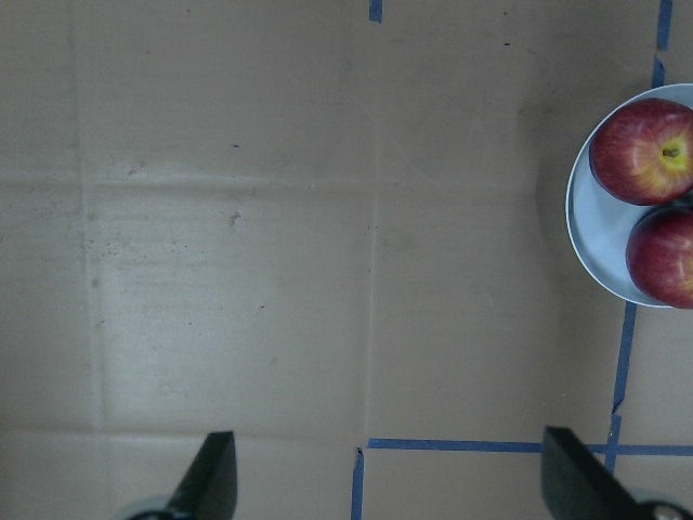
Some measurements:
Aiming the tool tip at the apple at column 641, row 148 without moving forward requires 19.4 cm to the right and 11.4 cm up.
The fingertips would come level with the apple at column 641, row 148 after a forward move of 20.9 cm.
